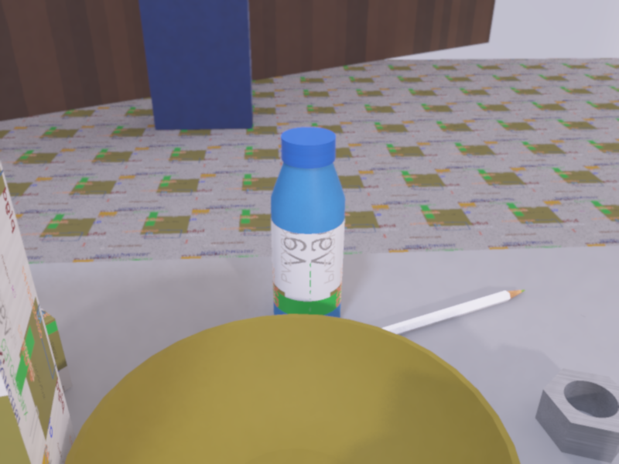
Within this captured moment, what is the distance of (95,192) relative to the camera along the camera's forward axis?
2.329 m

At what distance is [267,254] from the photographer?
6.270 feet

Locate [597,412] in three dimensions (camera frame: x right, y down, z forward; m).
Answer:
(0.149, 0.093, 0.293)

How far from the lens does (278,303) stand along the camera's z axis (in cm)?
34.9

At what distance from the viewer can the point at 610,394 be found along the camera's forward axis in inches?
11.13

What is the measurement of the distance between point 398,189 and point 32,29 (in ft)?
7.101

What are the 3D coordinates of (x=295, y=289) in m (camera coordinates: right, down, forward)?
(-0.008, 0.034, 0.334)

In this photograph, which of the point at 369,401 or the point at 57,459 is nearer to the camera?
the point at 57,459

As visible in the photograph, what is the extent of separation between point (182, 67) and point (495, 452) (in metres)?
2.881

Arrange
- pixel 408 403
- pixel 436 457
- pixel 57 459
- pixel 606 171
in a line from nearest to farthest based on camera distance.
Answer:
pixel 57 459, pixel 436 457, pixel 408 403, pixel 606 171

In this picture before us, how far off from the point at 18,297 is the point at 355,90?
372.0cm

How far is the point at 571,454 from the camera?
274 millimetres

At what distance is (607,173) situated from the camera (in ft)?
8.357

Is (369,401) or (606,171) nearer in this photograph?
(369,401)

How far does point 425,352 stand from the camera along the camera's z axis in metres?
0.269

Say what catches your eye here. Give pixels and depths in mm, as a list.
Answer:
- pencil [452,312]: 363 mm

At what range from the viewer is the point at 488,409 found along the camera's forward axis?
23.8 centimetres

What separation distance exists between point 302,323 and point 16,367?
5.67 inches
